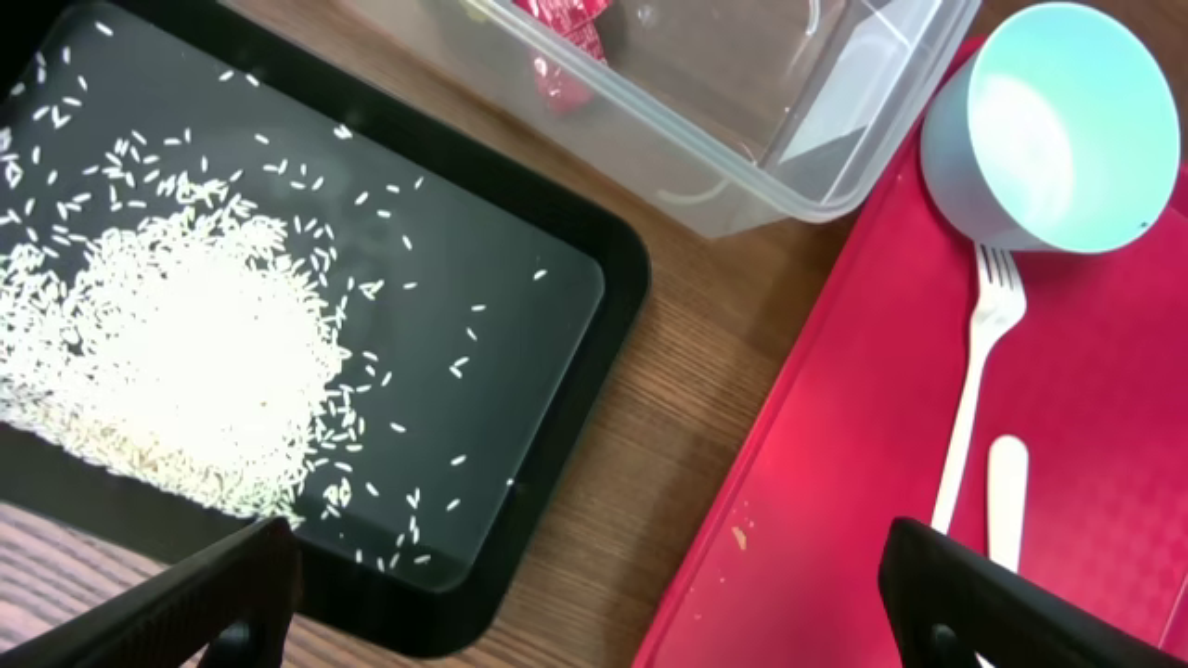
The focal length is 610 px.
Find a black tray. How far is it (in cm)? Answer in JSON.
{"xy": [541, 373], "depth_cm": 27.3}
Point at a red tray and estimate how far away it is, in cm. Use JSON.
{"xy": [1114, 520], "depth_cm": 33.3}
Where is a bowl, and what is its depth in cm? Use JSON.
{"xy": [1049, 119], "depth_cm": 32.9}
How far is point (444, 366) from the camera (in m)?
0.264
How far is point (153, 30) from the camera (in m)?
0.247
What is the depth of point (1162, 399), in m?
0.342
